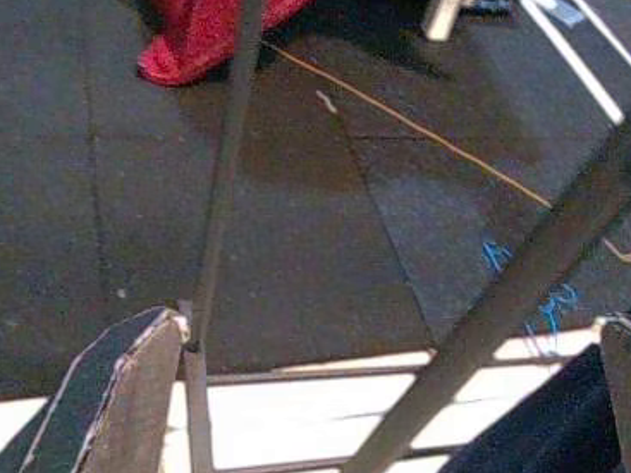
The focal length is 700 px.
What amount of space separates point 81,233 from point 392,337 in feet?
1.532

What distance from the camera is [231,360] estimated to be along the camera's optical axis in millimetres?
925

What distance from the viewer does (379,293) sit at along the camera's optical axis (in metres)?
1.055

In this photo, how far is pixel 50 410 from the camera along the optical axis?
0.270 ft

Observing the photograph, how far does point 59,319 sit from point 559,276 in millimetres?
801

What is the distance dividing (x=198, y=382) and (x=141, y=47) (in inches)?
30.27

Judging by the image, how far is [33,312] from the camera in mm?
907

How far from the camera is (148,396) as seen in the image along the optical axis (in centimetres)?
9.5

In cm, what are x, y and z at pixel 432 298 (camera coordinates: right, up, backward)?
(18.0, -9.6, -107.1)

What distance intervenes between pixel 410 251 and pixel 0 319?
0.598m

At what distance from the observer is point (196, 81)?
1288 millimetres

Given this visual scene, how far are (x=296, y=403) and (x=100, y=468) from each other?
2.743 ft

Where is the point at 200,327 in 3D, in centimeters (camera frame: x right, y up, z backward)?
(-12.3, -9.8, -75.8)

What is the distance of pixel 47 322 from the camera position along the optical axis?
2.952ft

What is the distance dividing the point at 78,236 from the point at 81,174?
4.85 inches

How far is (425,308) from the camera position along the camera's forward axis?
41.48 inches

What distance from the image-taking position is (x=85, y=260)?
3.207 feet

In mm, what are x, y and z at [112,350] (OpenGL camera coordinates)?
(-27, -15, -94)
